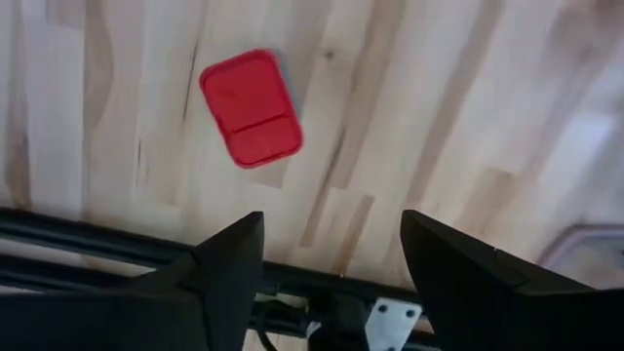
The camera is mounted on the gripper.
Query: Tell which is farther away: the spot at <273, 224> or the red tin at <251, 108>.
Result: It would be the spot at <273, 224>.
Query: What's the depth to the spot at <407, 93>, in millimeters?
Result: Around 265 millimeters.
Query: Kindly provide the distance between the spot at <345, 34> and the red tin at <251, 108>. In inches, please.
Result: About 4.4 inches, straight-line.
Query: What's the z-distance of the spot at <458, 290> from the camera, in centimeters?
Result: About 7.3 centimeters.
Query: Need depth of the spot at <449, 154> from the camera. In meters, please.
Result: The spot at <449, 154> sits about 0.285 meters away.
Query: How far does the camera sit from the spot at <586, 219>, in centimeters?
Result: Depth: 31.3 centimeters.
